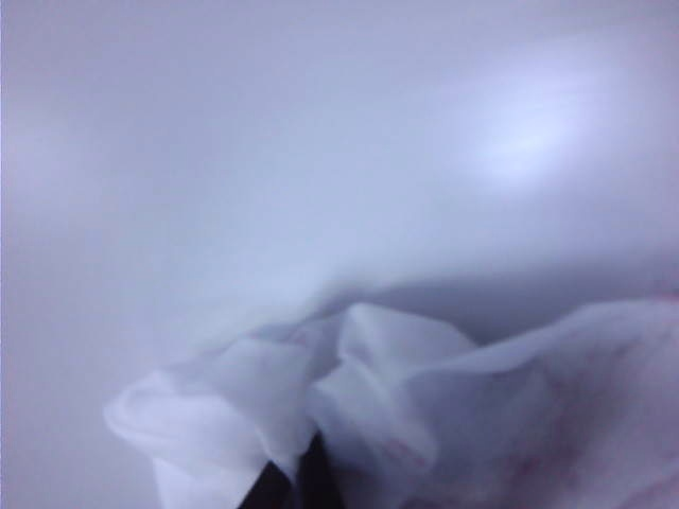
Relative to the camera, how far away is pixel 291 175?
10.5 centimetres

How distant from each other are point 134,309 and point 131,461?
0.041 meters

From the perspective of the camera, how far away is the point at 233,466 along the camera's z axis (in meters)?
0.108

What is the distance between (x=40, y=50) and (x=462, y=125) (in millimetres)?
112

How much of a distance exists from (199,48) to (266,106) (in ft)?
0.070

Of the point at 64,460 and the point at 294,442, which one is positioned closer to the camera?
the point at 294,442

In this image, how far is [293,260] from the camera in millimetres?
108

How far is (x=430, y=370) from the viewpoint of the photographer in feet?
0.324

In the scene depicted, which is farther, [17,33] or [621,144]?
[17,33]

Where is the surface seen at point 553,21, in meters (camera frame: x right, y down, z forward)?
(0.036, -0.040, 0.083)

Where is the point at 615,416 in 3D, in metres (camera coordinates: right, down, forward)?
(0.052, 0.032, 0.094)

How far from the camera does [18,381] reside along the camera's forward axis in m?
0.141

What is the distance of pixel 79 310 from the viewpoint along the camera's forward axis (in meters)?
0.132

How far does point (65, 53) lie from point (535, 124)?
0.378ft

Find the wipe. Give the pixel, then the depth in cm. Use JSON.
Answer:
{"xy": [424, 413], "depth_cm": 9.8}

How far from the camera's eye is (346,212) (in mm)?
102

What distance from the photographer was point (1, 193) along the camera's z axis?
136 mm

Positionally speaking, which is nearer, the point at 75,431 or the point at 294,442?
the point at 294,442
